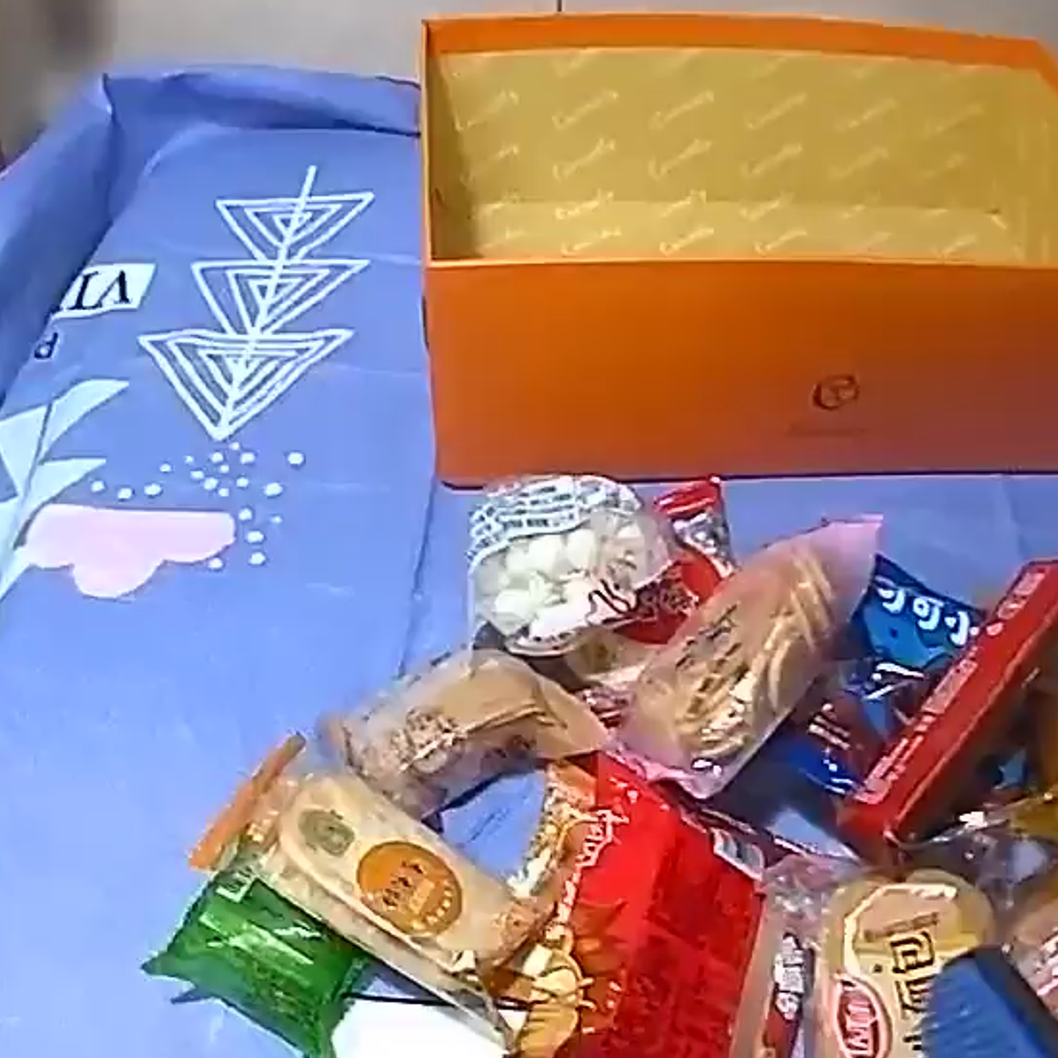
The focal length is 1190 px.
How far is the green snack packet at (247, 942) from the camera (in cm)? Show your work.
Actual size ≈ 5.7 cm
Opposite edges: (188, 910), (352, 1000)
Size in the image = √((352 − 188)² + (1000 − 910)²) = 187 px
Distance from the camera = focal length × actual size / size in the image = 1190 × 5.7 / 187 = 36.3 cm
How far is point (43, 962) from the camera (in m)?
0.379
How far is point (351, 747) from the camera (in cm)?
40.3
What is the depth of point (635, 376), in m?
0.440
